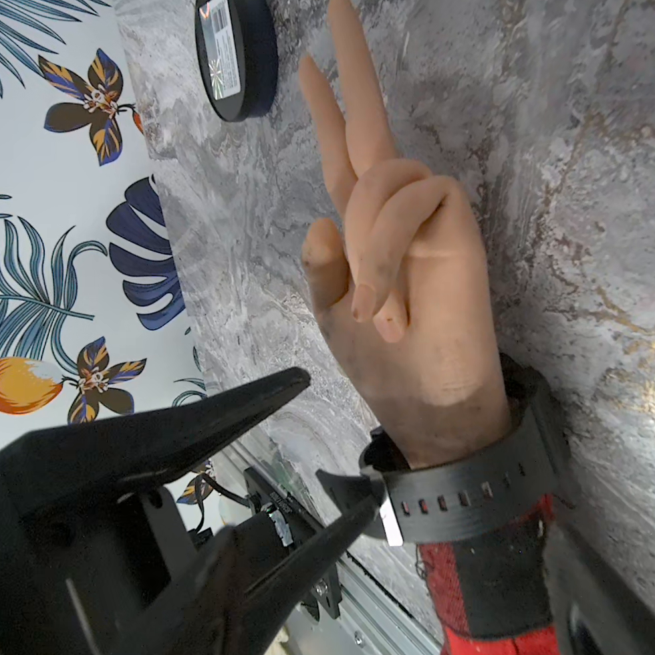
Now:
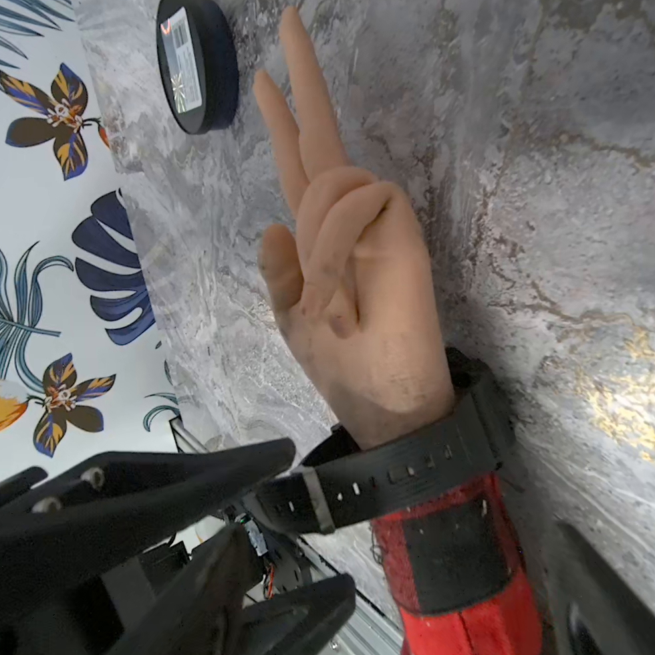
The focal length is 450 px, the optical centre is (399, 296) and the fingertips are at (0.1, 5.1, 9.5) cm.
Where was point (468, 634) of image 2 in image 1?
out of view
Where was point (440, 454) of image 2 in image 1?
[497, 474]
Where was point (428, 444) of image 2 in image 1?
[485, 466]
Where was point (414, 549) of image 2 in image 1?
[464, 568]
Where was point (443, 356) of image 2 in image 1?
[498, 365]
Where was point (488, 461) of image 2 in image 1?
[548, 483]
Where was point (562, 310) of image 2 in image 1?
[632, 320]
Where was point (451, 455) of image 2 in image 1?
[508, 475]
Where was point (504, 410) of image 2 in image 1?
[559, 422]
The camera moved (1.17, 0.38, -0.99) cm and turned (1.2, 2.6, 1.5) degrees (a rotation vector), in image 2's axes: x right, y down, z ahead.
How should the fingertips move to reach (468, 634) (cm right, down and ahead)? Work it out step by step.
In image 1: out of view, so can't triangulate
Depth by eye ≈ 15.7 cm
Right of the camera ≈ 2.4 cm
Down from the camera ≈ 11.0 cm
From the fingertips = (right, down, depth) - fingertips = (2.4, 11.0, 15.7) - (0.1, 5.1, 9.5) = (2.3, 5.9, 6.2) cm
Between the fingers? no
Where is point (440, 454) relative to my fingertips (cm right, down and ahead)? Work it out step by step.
In image 1: (497, 474)
Lens distortion: small
Without the rotation = (497, 474) rotated by (-1.2, -2.6, -1.5) degrees = (481, 481)
Shift in x = 481 - 440 = 41 px
Pixels from centre = 481 - 399 = 82 px
Depth = (focal length · move right - pixels from centre · move ahead) / shift = (450 · 1.17 - 82 · (-0.99)) / 41 = (526.5 - (-81.18)) / 41 = 607.68 / 41 = 14.8 cm
Right of the camera ≈ 1.3 cm
Down from the camera ≈ 4.8 cm
From the fingertips = (right, down, depth) - fingertips = (1.3, 4.8, 14.8) - (0.1, 5.1, 9.5) = (1.2, -0.3, 5.3) cm
Between the fingers? no
